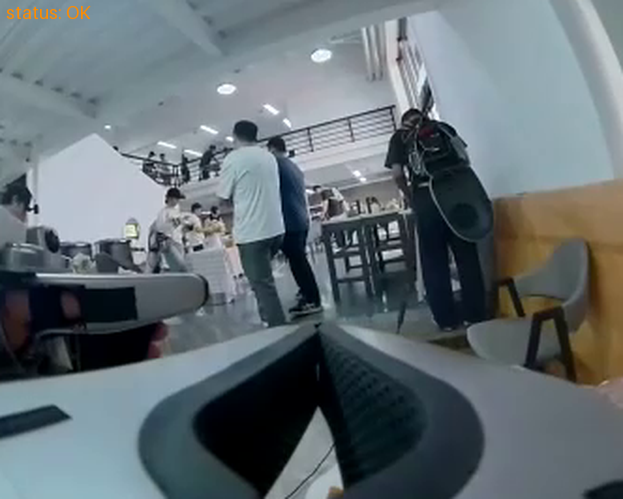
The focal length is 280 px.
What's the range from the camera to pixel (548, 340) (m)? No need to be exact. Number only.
0.9
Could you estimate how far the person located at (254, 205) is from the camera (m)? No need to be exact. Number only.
1.9
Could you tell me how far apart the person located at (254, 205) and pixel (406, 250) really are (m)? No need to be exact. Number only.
1.5
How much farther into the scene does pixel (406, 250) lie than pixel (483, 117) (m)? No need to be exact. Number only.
0.9
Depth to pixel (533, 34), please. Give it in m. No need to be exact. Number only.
0.8
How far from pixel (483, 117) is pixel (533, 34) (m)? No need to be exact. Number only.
0.9
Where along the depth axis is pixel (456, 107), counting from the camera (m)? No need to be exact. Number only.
2.1
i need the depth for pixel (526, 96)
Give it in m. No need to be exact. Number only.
1.1
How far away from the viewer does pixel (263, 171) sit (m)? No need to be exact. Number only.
1.9
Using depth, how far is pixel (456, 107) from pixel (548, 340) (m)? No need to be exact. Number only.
2.1
